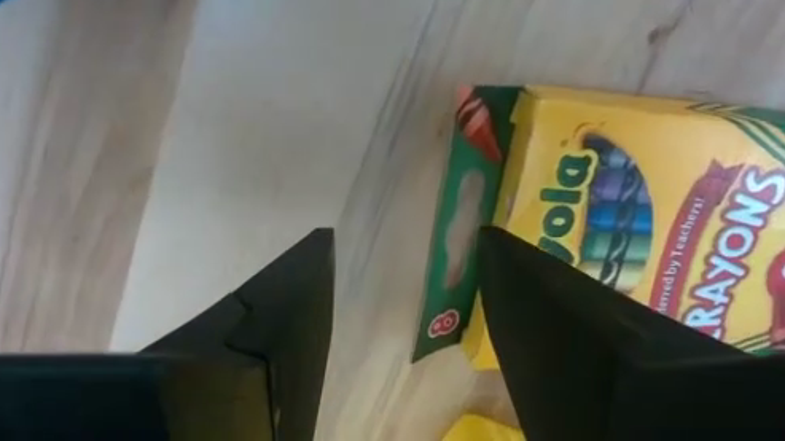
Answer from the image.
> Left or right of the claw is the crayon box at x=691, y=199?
Right.
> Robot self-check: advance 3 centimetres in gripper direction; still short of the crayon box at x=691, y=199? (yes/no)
No.
